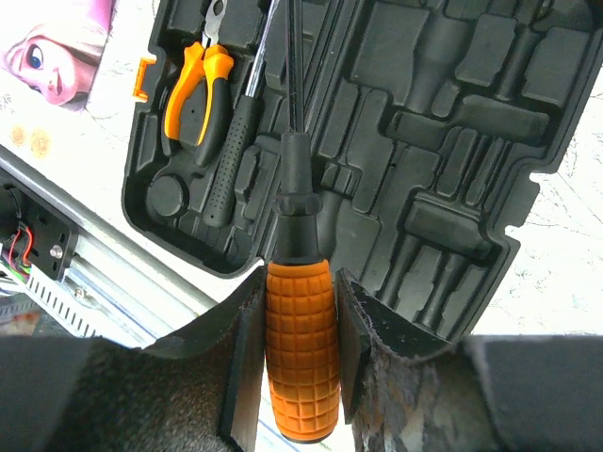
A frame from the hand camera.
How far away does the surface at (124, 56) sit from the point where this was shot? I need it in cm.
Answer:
34.6
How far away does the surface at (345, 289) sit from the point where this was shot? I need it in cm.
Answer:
11.5
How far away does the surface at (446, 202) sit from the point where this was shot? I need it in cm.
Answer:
23.3
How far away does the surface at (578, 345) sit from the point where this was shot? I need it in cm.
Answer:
3.4
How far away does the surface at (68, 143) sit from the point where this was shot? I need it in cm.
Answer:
38.5
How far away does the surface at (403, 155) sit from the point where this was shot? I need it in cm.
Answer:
23.5
